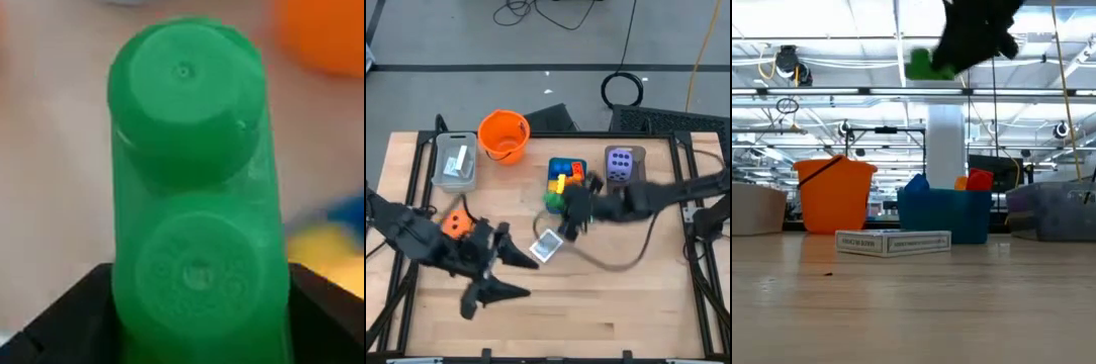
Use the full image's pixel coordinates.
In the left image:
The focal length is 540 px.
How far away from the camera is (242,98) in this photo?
0.086m

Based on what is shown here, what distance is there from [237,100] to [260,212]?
20 mm

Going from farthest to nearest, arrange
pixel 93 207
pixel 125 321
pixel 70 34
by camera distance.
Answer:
pixel 70 34, pixel 93 207, pixel 125 321

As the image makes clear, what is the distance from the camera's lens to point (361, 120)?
1.341ft

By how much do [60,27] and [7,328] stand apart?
0.796 feet

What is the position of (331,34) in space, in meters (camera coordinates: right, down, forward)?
(0.102, -0.102, 0.378)

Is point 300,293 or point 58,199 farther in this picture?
point 58,199

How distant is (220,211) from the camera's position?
84 millimetres

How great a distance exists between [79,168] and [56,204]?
0.032m

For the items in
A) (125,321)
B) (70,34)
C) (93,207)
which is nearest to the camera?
(125,321)

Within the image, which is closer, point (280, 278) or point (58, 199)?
point (280, 278)

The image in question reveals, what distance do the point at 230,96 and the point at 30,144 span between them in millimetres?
308

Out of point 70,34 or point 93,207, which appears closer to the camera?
point 93,207

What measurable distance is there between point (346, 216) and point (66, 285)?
0.169 metres

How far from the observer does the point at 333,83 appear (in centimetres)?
42.3

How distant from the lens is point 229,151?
0.088 meters

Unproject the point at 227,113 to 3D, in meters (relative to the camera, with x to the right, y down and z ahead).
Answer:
(0.007, -0.011, 0.085)

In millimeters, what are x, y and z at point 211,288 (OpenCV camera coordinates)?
(4, 16, 81)

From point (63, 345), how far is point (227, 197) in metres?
0.037

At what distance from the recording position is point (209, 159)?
0.088 m

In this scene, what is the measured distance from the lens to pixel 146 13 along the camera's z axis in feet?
1.452

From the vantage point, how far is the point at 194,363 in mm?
84

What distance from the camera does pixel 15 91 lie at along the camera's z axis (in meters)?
0.392
